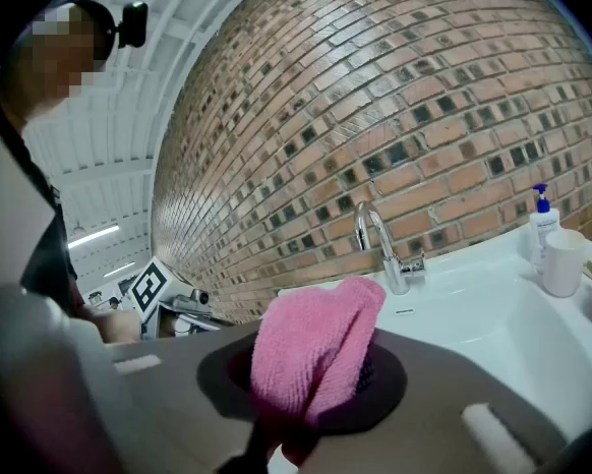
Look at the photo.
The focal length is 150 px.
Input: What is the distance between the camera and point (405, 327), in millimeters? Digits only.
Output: 291
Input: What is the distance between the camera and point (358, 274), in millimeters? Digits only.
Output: 468
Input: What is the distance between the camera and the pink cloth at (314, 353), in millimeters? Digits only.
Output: 53
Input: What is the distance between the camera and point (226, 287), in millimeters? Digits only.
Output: 1056
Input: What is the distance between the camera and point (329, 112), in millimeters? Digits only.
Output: 371
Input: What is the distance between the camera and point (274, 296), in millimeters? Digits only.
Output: 754
